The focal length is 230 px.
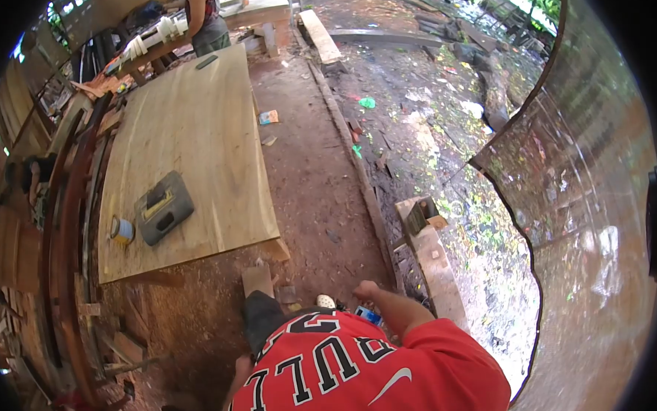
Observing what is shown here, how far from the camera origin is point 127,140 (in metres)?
0.89

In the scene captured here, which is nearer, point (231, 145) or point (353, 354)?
point (353, 354)

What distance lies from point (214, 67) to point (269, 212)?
3.560 feet

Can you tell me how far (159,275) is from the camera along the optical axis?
1.27 meters

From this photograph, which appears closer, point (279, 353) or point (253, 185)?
point (279, 353)

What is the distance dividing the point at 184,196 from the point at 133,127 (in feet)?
2.58

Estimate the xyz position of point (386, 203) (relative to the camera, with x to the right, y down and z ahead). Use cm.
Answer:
(47.7, -2.4, 182.8)

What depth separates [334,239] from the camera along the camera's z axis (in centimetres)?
155.1

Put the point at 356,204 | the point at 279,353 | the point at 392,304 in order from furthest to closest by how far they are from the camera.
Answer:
the point at 356,204, the point at 392,304, the point at 279,353

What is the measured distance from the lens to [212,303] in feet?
4.31

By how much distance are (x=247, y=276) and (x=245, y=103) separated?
3.319 feet

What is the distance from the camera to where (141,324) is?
3.642 feet

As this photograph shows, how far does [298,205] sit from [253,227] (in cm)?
82.0

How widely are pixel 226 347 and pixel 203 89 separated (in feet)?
5.33

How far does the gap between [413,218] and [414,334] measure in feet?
3.35

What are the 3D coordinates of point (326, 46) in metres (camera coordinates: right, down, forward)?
(0.007, -1.590, 1.875)

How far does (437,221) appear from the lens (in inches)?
42.21

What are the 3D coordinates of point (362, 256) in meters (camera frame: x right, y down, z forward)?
(0.232, 0.344, 1.506)

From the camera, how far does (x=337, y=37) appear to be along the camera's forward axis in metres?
2.32

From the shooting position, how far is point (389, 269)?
145.2cm

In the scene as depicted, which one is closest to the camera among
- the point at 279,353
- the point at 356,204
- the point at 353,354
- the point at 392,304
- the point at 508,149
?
the point at 353,354

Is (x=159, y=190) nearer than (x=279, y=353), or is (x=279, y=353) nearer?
(x=279, y=353)

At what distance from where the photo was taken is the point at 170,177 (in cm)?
77.7
